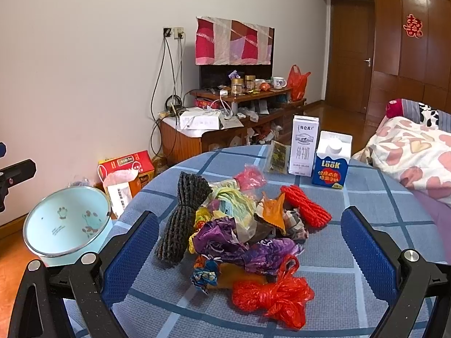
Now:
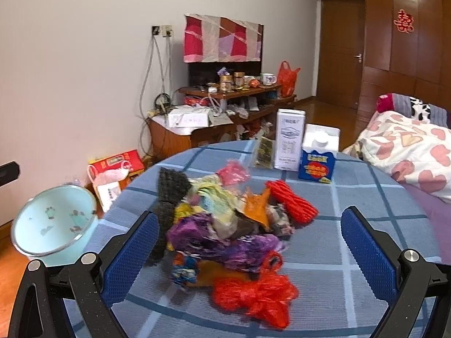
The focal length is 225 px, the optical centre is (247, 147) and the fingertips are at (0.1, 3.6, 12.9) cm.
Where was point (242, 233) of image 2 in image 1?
[260, 237]
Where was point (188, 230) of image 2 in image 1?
[213, 235]
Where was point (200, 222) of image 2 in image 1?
[223, 227]
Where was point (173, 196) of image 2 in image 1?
[193, 200]
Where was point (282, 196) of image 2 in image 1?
[296, 201]
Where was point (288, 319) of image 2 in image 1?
[304, 319]
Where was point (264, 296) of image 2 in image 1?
[283, 297]
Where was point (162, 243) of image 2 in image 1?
[181, 247]
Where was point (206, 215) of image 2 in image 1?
[229, 219]
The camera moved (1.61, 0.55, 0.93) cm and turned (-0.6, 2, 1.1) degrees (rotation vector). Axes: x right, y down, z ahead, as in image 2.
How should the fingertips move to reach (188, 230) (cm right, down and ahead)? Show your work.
Match in image 1: (213, 235)
Lens distortion: too large to triangulate
Estimated depth ≈ 19.0 cm
Right of the camera ≈ -5.4 cm
Down from the camera ≈ 7.6 cm
From the fingertips = (right, down, depth) − fingertips = (-5.4, 7.6, 19.0) − (0.1, 3.6, 12.9) = (-5.5, 4.0, 6.1) cm
Between the fingers? no
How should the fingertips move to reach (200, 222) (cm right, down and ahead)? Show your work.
Match in image 1: (223, 227)
Lens distortion: too large to triangulate
Estimated depth ≈ 20.8 cm
Right of the camera ≈ -4.6 cm
Down from the camera ≈ 7.4 cm
From the fingertips = (right, down, depth) − fingertips = (-4.6, 7.4, 20.8) − (0.1, 3.6, 12.9) = (-4.7, 3.8, 7.9) cm
Between the fingers? no
